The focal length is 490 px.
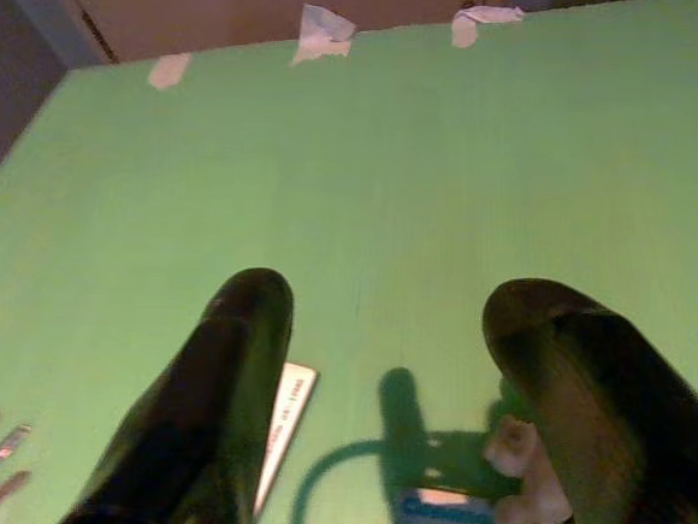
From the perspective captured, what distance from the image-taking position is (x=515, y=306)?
89mm

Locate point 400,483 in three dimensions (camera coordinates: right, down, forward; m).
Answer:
(0.020, 0.088, 0.190)

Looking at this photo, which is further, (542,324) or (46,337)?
(46,337)

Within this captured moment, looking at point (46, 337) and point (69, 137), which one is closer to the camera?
point (46, 337)

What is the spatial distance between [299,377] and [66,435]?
0.393 ft

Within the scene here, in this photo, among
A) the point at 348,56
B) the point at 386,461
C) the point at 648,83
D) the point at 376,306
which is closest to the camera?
the point at 386,461

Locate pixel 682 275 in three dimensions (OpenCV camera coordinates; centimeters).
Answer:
(15.1, 0.6, 21.5)

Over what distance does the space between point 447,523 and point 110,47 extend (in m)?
1.186

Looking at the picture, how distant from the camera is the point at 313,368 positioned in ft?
0.750

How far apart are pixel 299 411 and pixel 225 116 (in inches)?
9.73

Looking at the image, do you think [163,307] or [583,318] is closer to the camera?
[583,318]

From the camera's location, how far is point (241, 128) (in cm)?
35.8

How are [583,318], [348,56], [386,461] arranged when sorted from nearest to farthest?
[583,318], [386,461], [348,56]

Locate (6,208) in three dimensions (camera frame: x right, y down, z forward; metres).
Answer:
(-0.253, -0.039, 0.364)

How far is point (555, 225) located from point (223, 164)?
0.715 ft

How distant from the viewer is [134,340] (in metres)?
0.264

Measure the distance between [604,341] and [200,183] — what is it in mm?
302

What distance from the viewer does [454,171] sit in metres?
0.283

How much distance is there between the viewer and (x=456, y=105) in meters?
0.319

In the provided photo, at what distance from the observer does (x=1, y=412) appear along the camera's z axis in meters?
0.255

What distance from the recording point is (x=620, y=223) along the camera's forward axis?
0.779ft

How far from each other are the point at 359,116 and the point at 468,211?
0.117 metres

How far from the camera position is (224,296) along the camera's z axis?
3.46 inches
